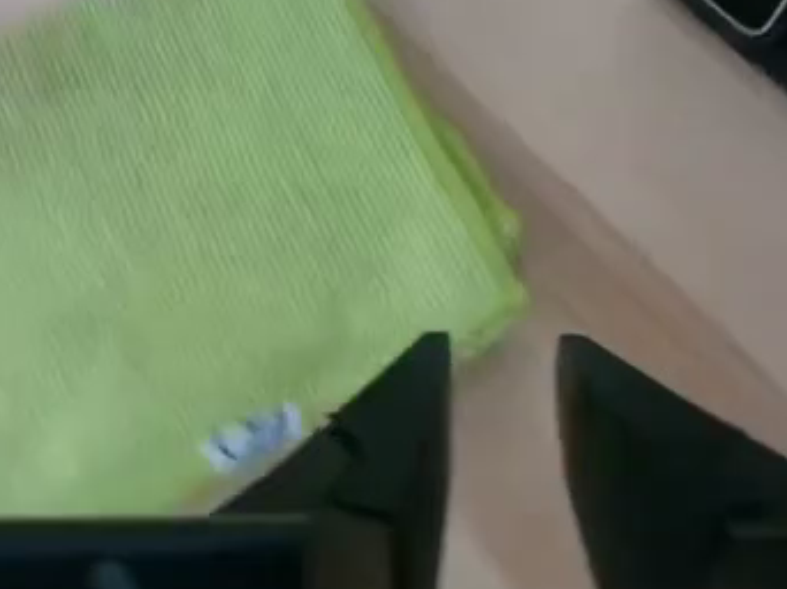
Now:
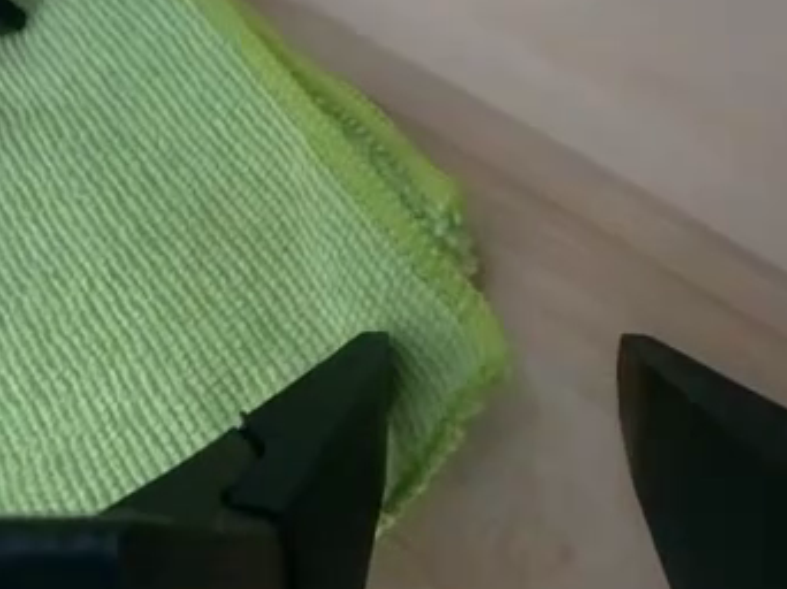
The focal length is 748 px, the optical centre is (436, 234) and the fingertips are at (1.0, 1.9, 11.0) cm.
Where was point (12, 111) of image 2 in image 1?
[220, 77]
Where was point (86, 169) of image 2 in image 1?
[268, 136]
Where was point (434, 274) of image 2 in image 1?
[497, 269]
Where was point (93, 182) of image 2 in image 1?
[271, 146]
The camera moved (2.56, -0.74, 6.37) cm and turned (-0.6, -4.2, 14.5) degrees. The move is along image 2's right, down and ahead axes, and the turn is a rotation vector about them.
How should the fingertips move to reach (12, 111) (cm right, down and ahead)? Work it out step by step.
In image 1: (220, 77)
Lens distortion: small
Corrected for the turn = (220, 77) rotated by (0.6, 4.2, -14.5) degrees = (245, 123)
Parallax in x = 245 − 12 = 233 px
Pixels from centre = 245 − 436 = -191 px
Depth = (focal length × move right − pixels from centre × move ahead) / parallax = (748 × 2.56 − (-191) × 6.37) / 233 = (1914.88 − (-1216.67)) / 233 = 3131.55 / 233 = 13.4 cm
Right of the camera = (x − centre x) × depth / focal length = (12 − 436) × 13.4 / 748 = -7.6 cm
Down from the camera = (y − centre y) × depth / focal length = (111 − 234) × 13.4 / 748 = -2.2 cm
Offset = (right, down, depth) − fingertips = (-7.6, -2.2, 13.4) − (1.0, 1.9, 11.0) = (-8.6, -4.1, 2.4) cm
Would the fingertips close on that exact spot? no
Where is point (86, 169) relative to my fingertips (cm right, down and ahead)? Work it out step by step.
In image 1: (268, 136)
Lens distortion: small
Corrected for the turn = (268, 136) rotated by (0.6, 4.2, -14.5) degrees = (304, 167)
Parallax in x = 304 − 86 = 218 px
Pixels from centre = 304 − 436 = -132 px
Depth = (focal length × move right − pixels from centre × move ahead) / parallax = (748 × 2.56 − (-132) × 6.37) / 218 = (1914.88 − (-840.84)) / 218 = 2755.72 / 218 = 12.6 cm
Right of the camera = (x − centre x) × depth / focal length = (86 − 436) × 12.6 / 748 = -5.9 cm
Down from the camera = (y − centre y) × depth / focal length = (169 − 234) × 12.6 / 748 = -1.1 cm
Offset = (right, down, depth) − fingertips = (-5.9, -1.1, 12.6) − (1.0, 1.9, 11.0) = (-6.9, -3.0, 1.6) cm
Would the fingertips close on that exact spot? no
